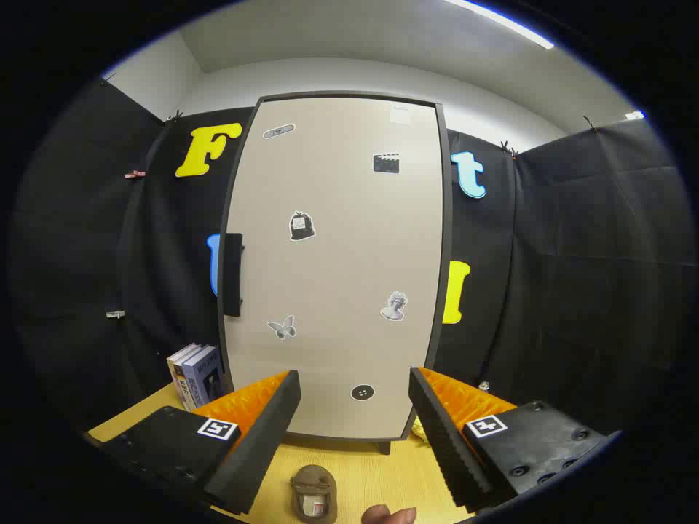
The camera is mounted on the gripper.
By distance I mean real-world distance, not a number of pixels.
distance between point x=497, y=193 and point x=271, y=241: 113 cm.
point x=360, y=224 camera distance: 36 cm.
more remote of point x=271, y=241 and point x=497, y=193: Point x=497, y=193.
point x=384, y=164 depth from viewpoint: 36 cm.
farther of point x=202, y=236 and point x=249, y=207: Point x=202, y=236.
